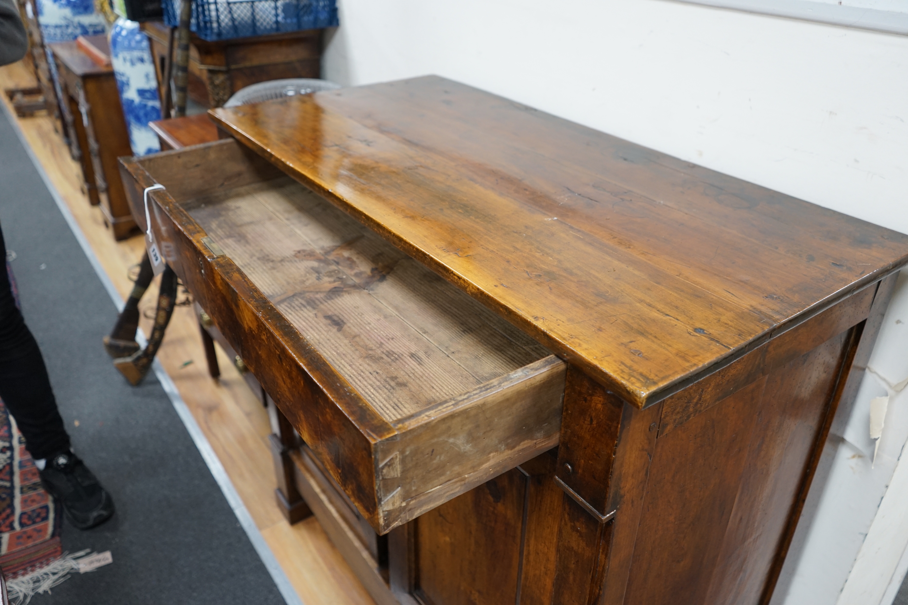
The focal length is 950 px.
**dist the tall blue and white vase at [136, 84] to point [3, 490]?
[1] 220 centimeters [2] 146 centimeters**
[2]

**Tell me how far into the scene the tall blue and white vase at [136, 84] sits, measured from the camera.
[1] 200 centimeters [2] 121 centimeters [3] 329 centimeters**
[3]

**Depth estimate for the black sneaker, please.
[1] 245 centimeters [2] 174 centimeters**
[1]

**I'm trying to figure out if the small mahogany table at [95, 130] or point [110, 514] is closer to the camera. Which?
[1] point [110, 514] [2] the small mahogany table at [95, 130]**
[1]

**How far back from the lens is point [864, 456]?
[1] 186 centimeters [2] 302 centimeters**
[1]

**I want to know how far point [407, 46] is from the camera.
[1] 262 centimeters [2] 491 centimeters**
[1]

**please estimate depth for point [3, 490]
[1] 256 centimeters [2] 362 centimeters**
[1]

